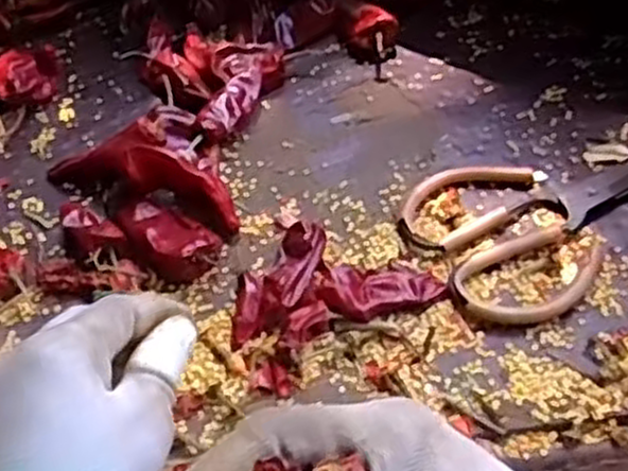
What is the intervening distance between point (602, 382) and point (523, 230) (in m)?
0.110

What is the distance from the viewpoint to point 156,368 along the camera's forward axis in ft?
1.135

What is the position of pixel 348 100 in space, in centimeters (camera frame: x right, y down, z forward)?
(2.4, -9.6, 59.6)

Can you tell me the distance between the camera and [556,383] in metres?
0.453

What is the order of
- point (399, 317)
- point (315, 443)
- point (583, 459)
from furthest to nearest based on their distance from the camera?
point (399, 317) → point (583, 459) → point (315, 443)

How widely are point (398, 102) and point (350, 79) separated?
0.140ft

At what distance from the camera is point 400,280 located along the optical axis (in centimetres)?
48.7

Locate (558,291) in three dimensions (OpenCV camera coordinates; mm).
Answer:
(138, 31, 489)

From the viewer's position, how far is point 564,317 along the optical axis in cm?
48.0

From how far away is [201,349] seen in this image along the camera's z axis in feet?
1.536

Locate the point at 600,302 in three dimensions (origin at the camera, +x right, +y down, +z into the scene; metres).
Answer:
(0.161, 0.038, 0.487)

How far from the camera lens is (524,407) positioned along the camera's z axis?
44.6cm

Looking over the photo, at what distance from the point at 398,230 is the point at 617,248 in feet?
0.420

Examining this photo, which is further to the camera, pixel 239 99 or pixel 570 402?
pixel 239 99

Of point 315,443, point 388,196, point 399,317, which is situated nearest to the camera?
point 315,443

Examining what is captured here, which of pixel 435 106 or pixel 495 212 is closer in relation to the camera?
pixel 495 212

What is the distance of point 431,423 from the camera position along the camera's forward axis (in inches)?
10.72

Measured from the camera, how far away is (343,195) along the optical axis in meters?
0.539

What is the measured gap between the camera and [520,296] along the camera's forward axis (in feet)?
1.608

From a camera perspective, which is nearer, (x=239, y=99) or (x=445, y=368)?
(x=445, y=368)

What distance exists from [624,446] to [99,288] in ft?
0.964

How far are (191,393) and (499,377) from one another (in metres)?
0.164

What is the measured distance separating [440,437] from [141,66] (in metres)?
0.429
